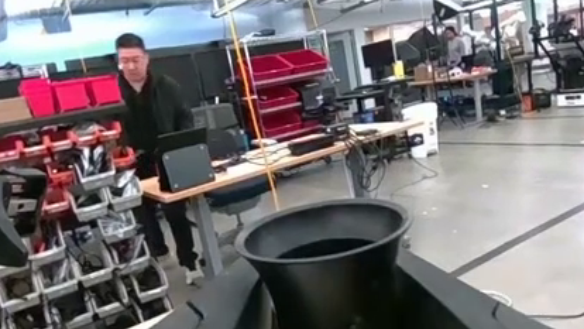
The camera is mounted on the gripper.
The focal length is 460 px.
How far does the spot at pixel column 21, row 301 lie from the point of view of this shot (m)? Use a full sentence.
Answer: From where the picture was taken, the spot at pixel column 21, row 301 is about 1.89 m away.
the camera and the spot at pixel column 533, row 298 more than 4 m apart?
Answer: no
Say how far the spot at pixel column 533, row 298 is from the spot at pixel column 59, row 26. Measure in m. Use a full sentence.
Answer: The distance of the spot at pixel column 533, row 298 from the spot at pixel column 59, row 26 is about 4.74 m.
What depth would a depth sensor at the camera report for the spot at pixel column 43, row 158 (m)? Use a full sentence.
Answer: The estimated depth of the spot at pixel column 43, row 158 from the camera is 1.95 m.
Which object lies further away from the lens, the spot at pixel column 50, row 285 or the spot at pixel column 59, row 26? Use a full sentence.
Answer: Comparing how far the spot at pixel column 50, row 285 and the spot at pixel column 59, row 26 are from the camera, the farther is the spot at pixel column 59, row 26.
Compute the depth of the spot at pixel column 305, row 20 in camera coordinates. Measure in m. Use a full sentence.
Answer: The depth of the spot at pixel column 305, row 20 is 5.66 m.
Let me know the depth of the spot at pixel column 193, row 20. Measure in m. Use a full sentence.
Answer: From the viewpoint of this photo, the spot at pixel column 193, row 20 is 5.18 m away.
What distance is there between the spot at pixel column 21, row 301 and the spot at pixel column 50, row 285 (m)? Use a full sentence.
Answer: The spot at pixel column 21, row 301 and the spot at pixel column 50, row 285 sit about 0.12 m from each other.
